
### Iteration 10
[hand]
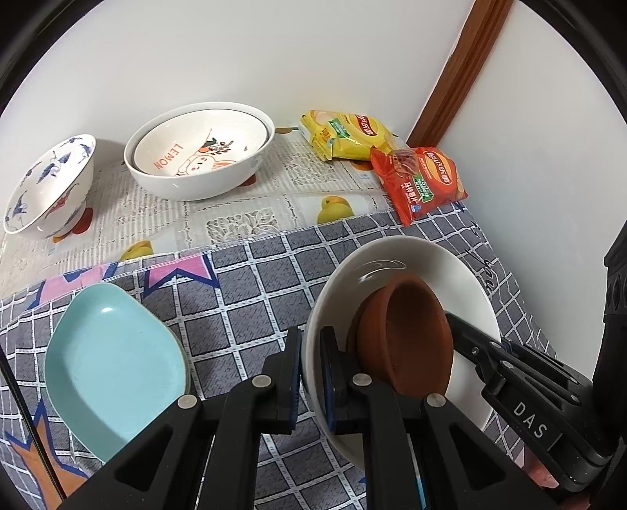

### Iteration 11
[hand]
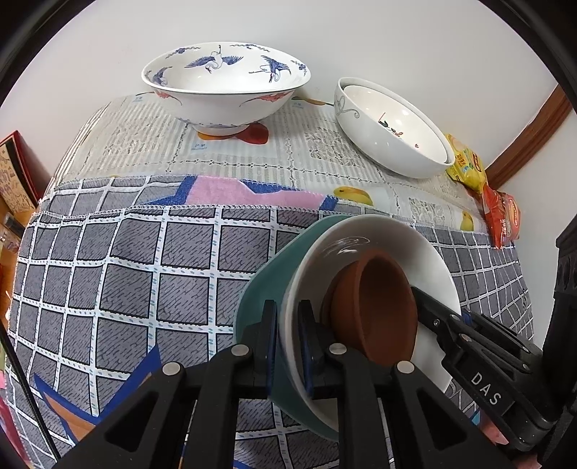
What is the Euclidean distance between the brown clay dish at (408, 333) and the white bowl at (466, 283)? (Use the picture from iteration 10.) 1.9 inches.
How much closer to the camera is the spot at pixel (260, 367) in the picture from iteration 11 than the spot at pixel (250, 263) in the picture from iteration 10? 6.7 inches.
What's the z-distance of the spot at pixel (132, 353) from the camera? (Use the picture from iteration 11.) 4.3 inches.
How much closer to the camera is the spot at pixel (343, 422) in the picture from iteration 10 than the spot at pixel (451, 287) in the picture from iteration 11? 2.1 inches.
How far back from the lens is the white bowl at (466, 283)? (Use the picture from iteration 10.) 5.0 inches.
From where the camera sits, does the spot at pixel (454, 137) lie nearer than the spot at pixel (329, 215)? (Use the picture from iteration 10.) No.
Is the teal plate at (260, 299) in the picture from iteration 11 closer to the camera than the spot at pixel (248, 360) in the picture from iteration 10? Yes.
